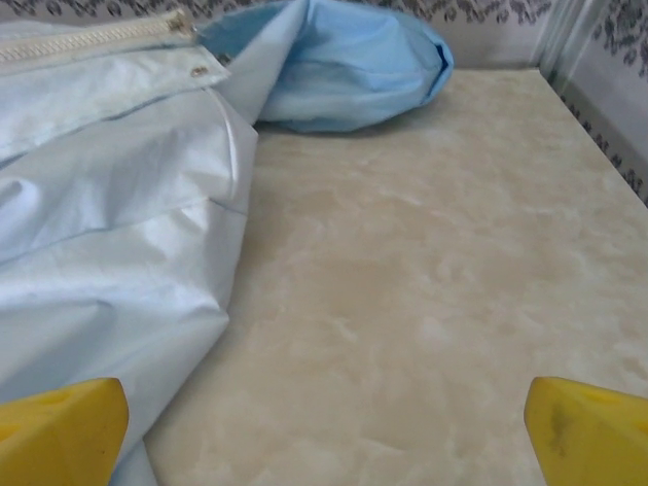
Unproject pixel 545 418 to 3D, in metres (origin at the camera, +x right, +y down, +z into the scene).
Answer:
(0.050, 0.040, 0.090)

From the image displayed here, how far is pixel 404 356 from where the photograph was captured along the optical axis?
0.217 m

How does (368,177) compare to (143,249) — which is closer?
(143,249)

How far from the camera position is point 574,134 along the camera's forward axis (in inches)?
14.61

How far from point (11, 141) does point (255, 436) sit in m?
0.199

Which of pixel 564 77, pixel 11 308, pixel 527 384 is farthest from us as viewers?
pixel 564 77

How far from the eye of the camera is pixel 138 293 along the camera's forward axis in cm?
19.5

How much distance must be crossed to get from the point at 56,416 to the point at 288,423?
0.136m

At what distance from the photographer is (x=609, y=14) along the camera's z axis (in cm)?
40.9

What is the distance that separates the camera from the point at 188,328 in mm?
196

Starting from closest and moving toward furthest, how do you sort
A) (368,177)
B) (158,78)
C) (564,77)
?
(158,78)
(368,177)
(564,77)

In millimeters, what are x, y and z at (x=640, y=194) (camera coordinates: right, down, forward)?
(296, -46, 374)

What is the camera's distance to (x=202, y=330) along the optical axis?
199 mm

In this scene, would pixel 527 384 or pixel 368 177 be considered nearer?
pixel 527 384

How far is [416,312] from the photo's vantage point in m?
0.236

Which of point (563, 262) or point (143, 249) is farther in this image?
point (563, 262)

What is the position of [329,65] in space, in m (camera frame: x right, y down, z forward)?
(0.005, -0.149, 0.340)

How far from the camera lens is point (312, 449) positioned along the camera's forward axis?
185 millimetres

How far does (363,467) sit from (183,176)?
6.69 inches

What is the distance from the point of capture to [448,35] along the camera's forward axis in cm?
46.0

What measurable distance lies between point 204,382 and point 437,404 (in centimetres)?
11.8

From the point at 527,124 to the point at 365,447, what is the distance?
1.085ft
